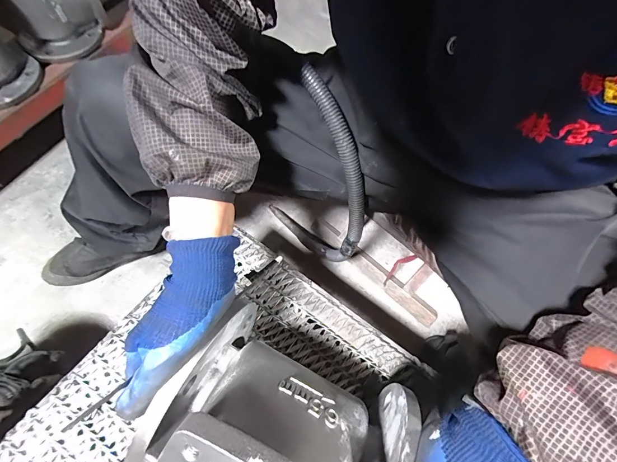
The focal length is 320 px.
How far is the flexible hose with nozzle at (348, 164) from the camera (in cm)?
50.0
